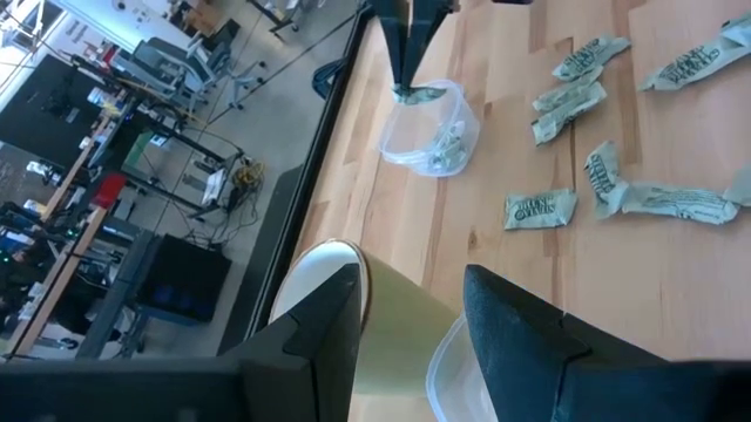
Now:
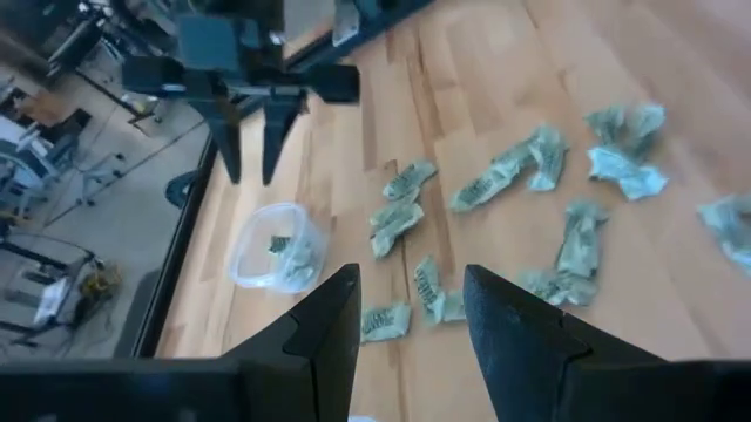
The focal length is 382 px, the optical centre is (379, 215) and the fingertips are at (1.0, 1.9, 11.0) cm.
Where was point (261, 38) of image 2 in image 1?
out of view
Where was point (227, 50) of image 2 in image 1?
out of view
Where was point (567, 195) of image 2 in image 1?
out of view
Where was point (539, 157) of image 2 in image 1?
out of view
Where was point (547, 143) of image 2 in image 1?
out of view
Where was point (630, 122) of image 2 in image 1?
out of view
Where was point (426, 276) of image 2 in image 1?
[603, 163]
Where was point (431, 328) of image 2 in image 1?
[601, 220]
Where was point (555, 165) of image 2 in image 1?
out of view
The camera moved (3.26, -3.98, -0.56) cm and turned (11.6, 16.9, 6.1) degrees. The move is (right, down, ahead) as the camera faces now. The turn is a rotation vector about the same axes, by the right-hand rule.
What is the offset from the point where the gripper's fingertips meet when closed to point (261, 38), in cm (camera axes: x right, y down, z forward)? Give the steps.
Match in image 1: out of view, so can't triangulate
Estimated depth ≈ 25.6 cm
Right of the camera ≈ -8.0 cm
Down from the camera ≈ -12.1 cm
From the fingertips = (right, down, depth) - fingertips = (-8.0, -12.1, 25.6) - (1.0, 1.9, 11.0) = (-9.0, -14.0, 14.6) cm
Is that point where the fingertips would close? no
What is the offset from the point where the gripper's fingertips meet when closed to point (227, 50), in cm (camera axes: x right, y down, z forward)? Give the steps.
Match in image 1: out of view, so can't triangulate
Estimated depth ≈ 25.0 cm
Right of the camera ≈ -10.1 cm
Down from the camera ≈ -10.9 cm
From the fingertips = (right, down, depth) - fingertips = (-10.1, -10.9, 25.0) - (1.0, 1.9, 11.0) = (-11.1, -12.8, 14.0) cm
Is that point where the fingertips would close? no
